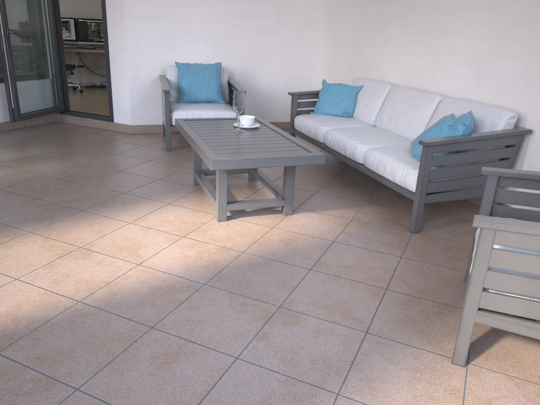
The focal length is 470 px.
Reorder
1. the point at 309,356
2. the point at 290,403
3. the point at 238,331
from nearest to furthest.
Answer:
the point at 290,403 < the point at 309,356 < the point at 238,331

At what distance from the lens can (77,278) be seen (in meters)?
2.27

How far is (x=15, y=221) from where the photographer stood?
2869mm

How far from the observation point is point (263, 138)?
10.6 ft

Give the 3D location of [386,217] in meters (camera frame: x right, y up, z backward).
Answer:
(0.80, -0.10, -3.21)

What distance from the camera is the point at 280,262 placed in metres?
2.53

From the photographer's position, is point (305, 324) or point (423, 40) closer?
point (305, 324)

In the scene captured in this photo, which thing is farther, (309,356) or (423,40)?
(423,40)

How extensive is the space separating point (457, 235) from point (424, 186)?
41 cm

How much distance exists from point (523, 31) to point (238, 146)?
6.54 ft

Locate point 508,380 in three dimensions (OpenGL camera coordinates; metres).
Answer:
(0.88, -0.66, -1.73)

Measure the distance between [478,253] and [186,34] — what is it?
168 inches

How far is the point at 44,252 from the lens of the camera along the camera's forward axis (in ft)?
8.21

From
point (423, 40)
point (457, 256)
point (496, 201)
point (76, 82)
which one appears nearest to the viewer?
point (496, 201)

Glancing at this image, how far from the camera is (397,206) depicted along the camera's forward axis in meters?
3.43

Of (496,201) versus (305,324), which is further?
(496,201)

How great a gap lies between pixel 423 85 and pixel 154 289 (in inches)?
116

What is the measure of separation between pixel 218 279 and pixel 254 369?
67 centimetres

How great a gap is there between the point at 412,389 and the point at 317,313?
0.54 m

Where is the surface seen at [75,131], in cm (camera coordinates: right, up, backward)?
(-218, 80, -524)

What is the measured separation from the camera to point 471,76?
11.4ft

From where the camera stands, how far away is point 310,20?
5.47 m

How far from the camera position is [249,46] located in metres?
5.33
